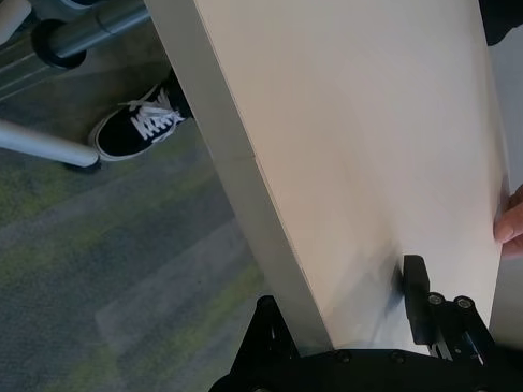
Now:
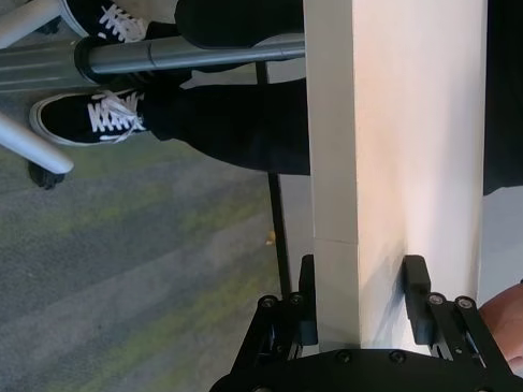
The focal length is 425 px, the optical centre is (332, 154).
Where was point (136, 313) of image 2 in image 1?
[225, 267]
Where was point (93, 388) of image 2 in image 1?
[206, 331]
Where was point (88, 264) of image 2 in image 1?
[180, 232]
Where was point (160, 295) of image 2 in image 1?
[240, 251]
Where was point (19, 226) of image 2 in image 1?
[122, 207]
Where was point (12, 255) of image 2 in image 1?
[123, 231]
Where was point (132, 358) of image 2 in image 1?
[230, 304]
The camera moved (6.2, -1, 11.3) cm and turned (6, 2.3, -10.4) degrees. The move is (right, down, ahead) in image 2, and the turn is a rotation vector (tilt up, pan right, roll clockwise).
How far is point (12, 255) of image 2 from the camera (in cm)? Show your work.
Match in image 1: (123, 231)
Lens distortion: too large to triangulate
Depth ≈ 76.0 cm
